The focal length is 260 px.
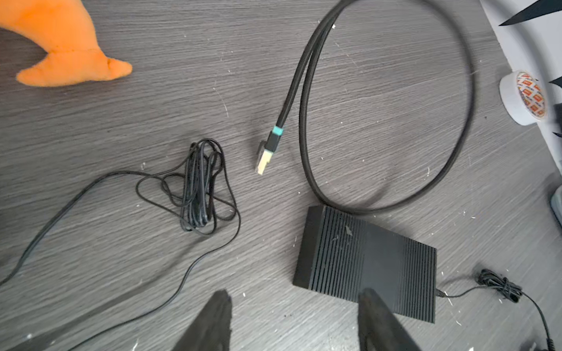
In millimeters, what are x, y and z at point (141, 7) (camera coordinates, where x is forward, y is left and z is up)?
(234, 126, 143)

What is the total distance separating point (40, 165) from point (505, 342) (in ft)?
1.638

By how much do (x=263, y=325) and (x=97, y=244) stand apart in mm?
136

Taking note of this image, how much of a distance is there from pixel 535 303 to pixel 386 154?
0.294 meters

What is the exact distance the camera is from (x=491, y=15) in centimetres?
49.3

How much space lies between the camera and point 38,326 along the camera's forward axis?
0.175 m

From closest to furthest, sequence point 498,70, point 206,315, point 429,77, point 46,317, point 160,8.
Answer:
point 206,315 → point 46,317 → point 160,8 → point 429,77 → point 498,70

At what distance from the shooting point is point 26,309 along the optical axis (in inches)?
6.85

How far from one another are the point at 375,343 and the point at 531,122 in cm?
55.6

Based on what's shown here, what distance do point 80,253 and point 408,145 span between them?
339 millimetres

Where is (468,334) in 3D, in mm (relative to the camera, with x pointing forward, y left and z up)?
(304, -214, -168)

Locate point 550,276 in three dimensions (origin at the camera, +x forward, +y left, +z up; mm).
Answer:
(384, -399, -140)

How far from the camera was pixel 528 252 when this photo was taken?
0.375 m

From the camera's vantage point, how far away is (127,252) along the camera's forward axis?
0.649ft

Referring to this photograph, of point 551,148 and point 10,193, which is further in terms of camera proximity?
point 551,148

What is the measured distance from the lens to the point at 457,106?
38.2 centimetres

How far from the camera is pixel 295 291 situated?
9.40 inches

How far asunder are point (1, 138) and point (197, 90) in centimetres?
13.3

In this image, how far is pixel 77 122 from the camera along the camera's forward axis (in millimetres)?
200

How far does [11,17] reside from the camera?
16.9 centimetres

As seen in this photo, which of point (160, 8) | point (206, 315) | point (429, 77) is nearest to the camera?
point (206, 315)

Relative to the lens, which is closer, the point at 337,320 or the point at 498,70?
the point at 337,320

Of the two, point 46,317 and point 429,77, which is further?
point 429,77
